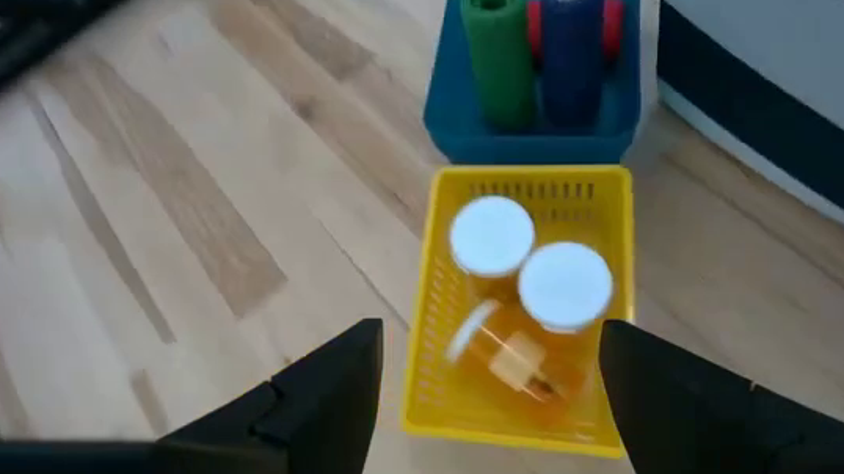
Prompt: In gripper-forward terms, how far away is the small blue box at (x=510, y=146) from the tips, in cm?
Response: The small blue box at (x=510, y=146) is 20.8 cm ahead.

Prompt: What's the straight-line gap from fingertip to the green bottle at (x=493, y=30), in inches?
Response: 9.0 in away.

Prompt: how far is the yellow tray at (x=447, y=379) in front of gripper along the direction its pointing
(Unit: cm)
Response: 16.5 cm along the approach axis.

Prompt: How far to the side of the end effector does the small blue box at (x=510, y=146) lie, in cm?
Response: Maybe 2.8 cm to the right.

